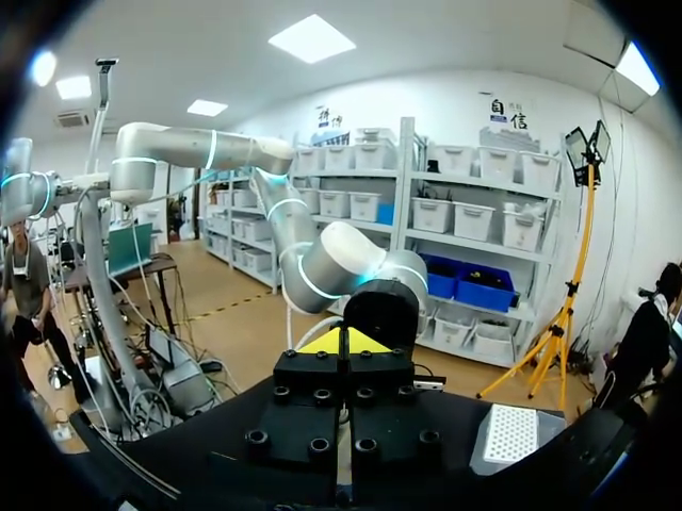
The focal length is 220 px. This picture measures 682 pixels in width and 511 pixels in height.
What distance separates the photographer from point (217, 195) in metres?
3.269

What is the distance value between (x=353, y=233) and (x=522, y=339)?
182.2 cm

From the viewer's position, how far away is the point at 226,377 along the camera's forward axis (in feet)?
3.754

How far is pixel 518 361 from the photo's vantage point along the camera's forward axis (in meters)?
1.178

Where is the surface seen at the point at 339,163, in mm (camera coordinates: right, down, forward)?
(-53, -746, 1876)

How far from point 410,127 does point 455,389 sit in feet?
6.098

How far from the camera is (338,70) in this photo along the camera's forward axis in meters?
1.952

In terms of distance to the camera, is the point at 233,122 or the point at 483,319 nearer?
the point at 483,319

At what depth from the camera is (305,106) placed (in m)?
2.602

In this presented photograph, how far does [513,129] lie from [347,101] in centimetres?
181.7

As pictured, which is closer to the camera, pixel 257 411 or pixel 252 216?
pixel 257 411

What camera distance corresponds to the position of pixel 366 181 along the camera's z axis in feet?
7.157

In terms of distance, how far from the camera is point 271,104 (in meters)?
2.951

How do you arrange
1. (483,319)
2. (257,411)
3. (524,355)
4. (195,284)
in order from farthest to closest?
(195,284) > (483,319) > (524,355) > (257,411)

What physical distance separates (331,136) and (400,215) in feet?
4.840

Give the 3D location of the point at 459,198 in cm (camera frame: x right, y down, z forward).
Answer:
(94.3, -41.3, 165.7)

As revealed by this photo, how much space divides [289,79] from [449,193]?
2331 mm

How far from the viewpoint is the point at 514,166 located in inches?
43.12

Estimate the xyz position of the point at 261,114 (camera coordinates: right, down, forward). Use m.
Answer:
(-1.430, -2.288, 3.154)

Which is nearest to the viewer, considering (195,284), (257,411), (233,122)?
(257,411)

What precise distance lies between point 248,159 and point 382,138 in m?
1.430

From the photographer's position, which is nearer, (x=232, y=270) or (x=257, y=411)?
(x=257, y=411)

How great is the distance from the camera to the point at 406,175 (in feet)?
4.921
